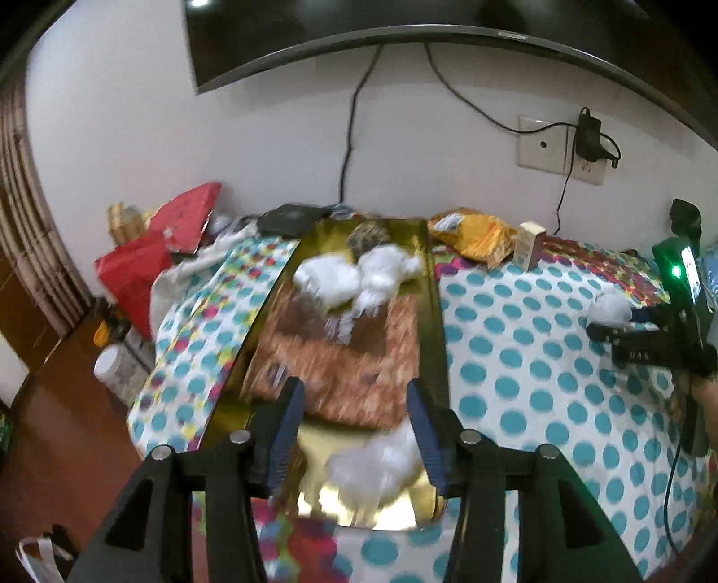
Give me the depth of the brown packet seen at x=341, y=372.
=> 20.0 centimeters
How far into the scene is the spot at pixel x=196, y=466, counting from the camera?
=> 6.3 centimeters
Can you see whether the spot at pixel x=338, y=283 or the spot at pixel x=227, y=311 is farther from the camera?
=> the spot at pixel x=227, y=311
